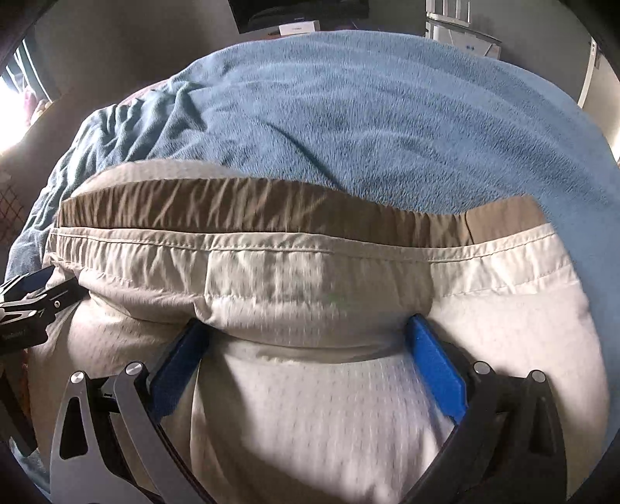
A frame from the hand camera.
(1) Could you check which is nearer to the camera, pixel [153, 98] or pixel [145, 323]?
Solution: Pixel [145, 323]
(2) Camera distance of pixel [266, 147]?
Solution: 0.224 meters
(3) Checking: how far is pixel [210, 397] from pixel [145, 323]?
Solution: 0.049 meters
(4) Work out how far pixel [326, 66] is from the camera's viewpoint.
Solution: 0.259 meters
